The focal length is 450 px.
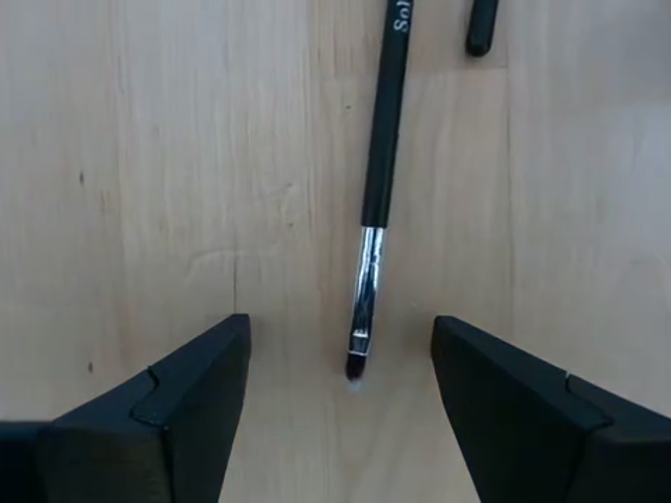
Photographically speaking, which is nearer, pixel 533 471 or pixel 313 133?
pixel 533 471

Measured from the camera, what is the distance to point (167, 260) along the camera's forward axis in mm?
102

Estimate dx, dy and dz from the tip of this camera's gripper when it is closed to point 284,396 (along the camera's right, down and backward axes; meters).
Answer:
(-0.013, 0.014, 0.005)

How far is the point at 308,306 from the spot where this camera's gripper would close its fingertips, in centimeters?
1.2

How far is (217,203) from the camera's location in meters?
0.102

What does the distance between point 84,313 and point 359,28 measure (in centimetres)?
9.1

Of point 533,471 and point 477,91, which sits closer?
point 533,471

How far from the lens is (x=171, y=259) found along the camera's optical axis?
102 mm

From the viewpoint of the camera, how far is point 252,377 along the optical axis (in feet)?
0.344

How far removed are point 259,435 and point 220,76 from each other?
84 millimetres

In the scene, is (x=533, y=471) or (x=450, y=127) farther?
(x=450, y=127)

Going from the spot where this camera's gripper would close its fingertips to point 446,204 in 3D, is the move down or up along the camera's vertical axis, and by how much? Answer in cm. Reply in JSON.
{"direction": "up", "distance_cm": 3.1}

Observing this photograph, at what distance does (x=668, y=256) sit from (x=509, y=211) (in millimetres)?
37

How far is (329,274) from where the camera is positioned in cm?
10.4

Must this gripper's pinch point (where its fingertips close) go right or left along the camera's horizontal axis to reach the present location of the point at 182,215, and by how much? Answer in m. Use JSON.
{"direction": "left", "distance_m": 0.036}

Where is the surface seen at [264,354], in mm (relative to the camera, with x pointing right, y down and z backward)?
(-17, 24, -104)

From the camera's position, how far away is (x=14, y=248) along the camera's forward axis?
0.100 metres

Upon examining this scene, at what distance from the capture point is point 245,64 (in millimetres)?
100

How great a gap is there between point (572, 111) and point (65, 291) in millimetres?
122

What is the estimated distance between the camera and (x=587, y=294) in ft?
0.348

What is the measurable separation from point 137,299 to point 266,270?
0.031 meters

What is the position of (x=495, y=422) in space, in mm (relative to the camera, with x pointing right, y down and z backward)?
(27, 30, -80)

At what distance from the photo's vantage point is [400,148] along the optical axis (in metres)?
0.102

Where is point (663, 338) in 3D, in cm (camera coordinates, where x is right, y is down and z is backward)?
(7.4, 2.0, -10.7)
